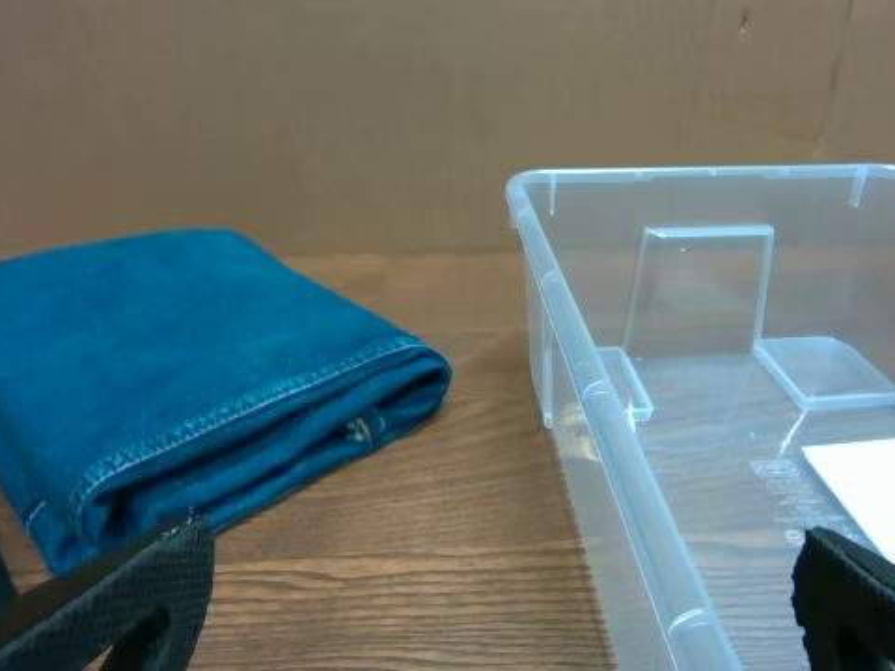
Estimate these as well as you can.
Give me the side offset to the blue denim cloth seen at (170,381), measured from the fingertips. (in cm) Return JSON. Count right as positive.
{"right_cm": -17.4}
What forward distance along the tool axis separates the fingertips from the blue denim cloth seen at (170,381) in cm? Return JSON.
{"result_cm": 20.2}
